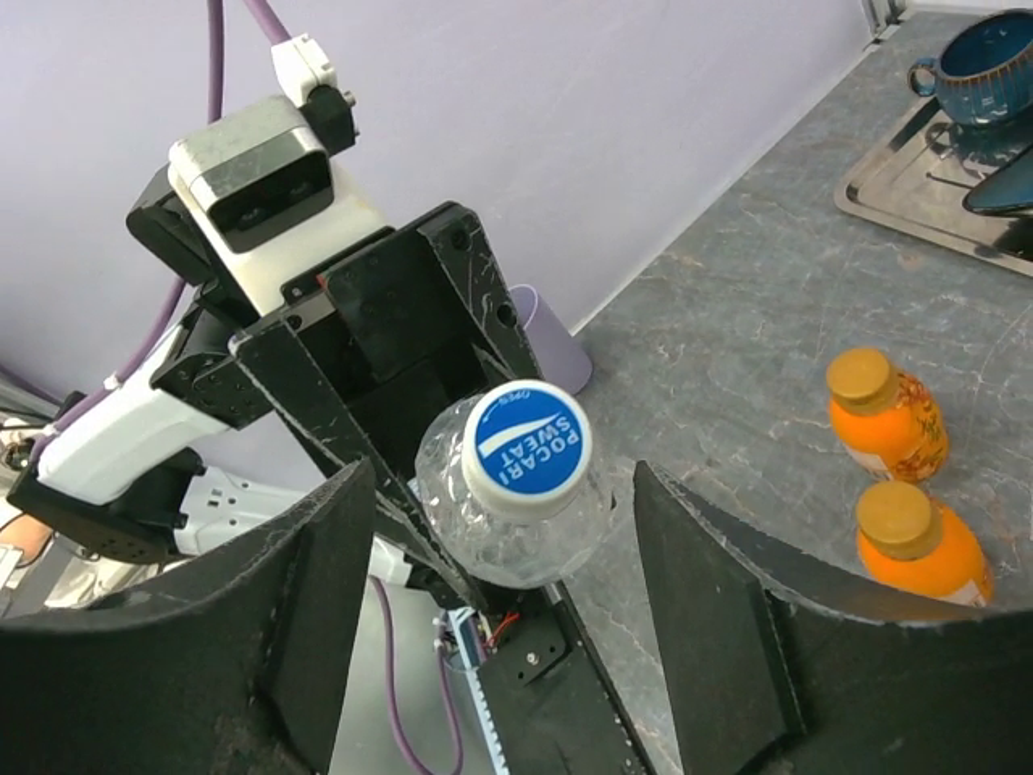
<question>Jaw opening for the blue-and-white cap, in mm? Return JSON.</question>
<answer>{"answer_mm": 29}</answer>
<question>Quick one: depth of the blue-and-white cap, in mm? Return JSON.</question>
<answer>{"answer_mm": 143}</answer>
